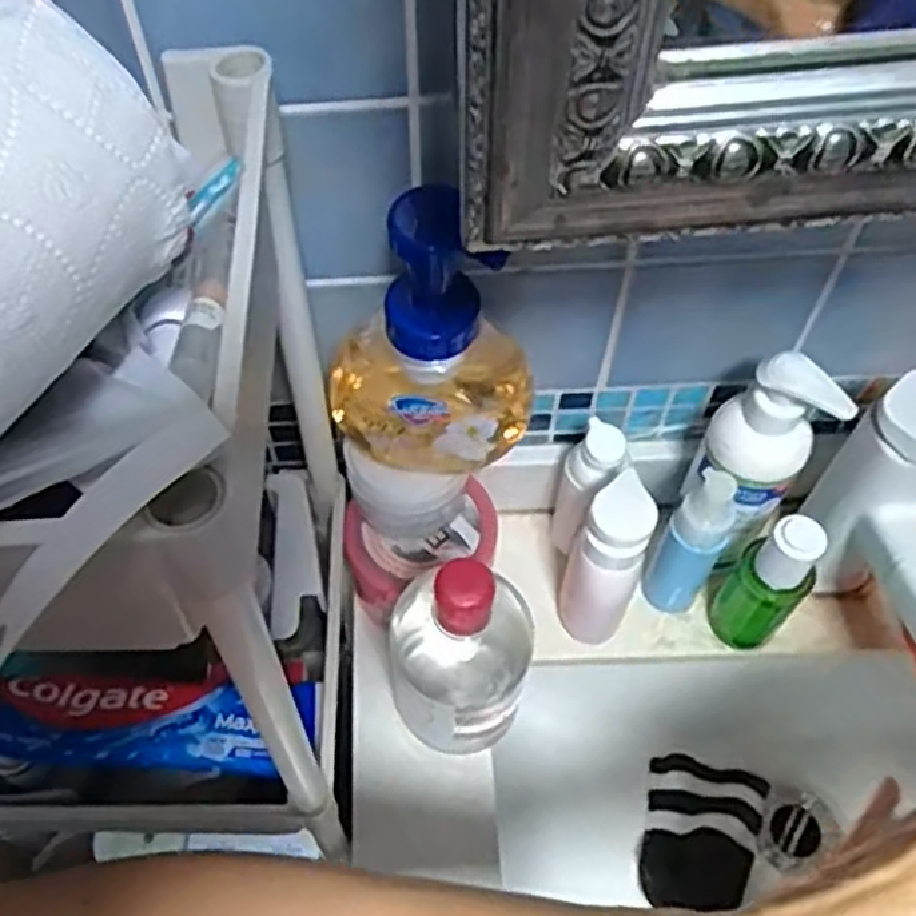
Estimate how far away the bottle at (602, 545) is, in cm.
52.0
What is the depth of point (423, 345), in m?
0.42
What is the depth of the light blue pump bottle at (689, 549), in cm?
52.2
